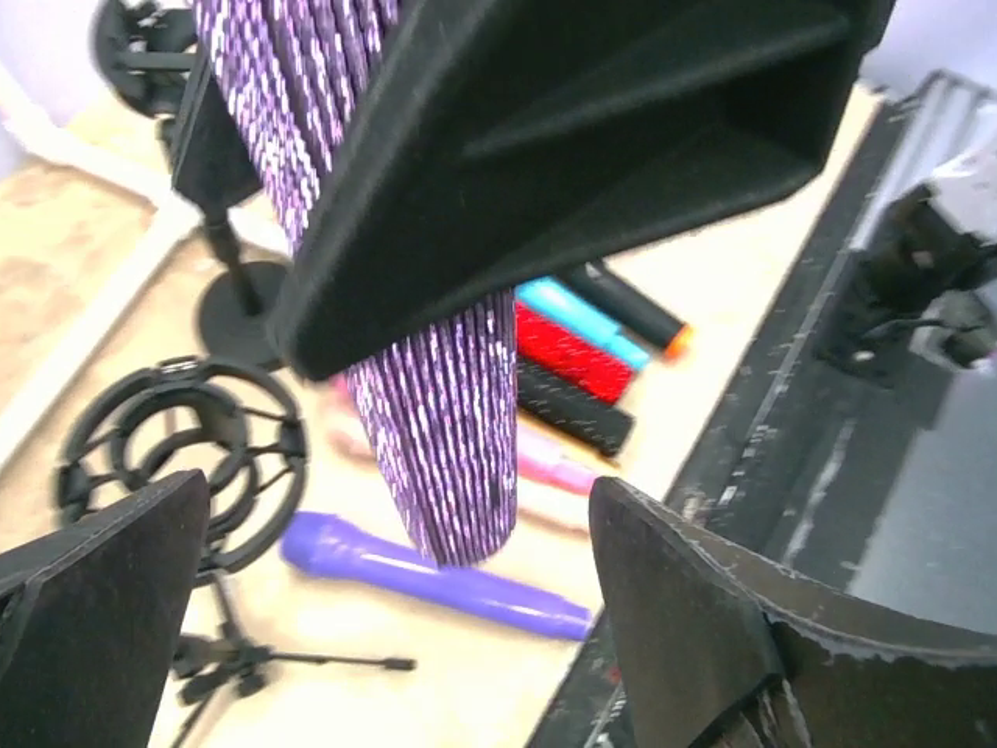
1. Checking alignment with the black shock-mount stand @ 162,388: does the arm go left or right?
left
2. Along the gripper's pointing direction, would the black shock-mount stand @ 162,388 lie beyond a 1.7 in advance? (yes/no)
Yes.
